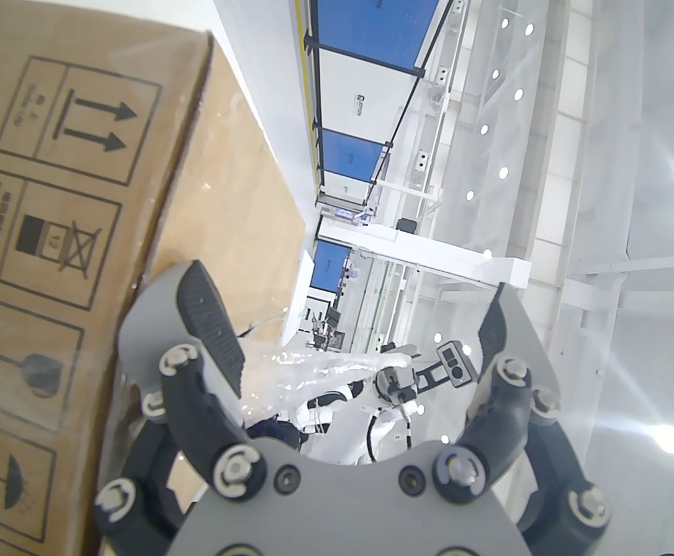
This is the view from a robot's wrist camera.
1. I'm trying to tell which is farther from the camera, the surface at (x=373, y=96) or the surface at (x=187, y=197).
The farther one is the surface at (x=373, y=96).
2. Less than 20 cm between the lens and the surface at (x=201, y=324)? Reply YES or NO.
YES
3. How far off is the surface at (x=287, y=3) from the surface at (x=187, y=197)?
It comes to 274.6 cm.
